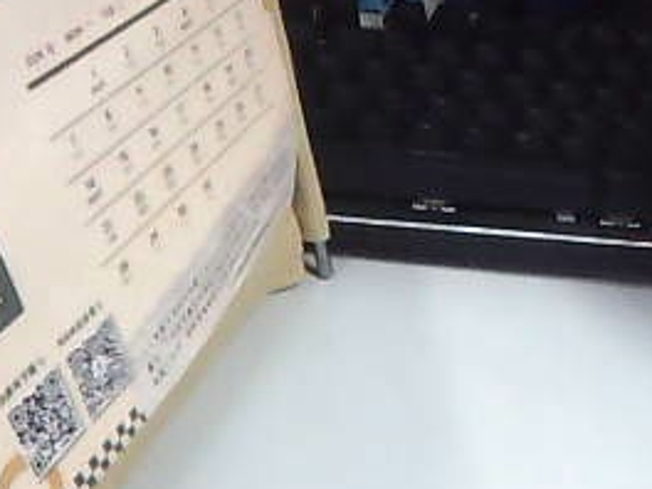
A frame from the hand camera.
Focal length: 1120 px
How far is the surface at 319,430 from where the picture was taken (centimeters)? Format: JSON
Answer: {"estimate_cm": 31.8}
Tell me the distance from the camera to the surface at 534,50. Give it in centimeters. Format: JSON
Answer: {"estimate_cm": 46.1}
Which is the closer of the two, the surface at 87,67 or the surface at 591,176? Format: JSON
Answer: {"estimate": "surface at 87,67"}
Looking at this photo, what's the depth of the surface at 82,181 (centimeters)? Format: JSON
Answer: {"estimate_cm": 25.4}
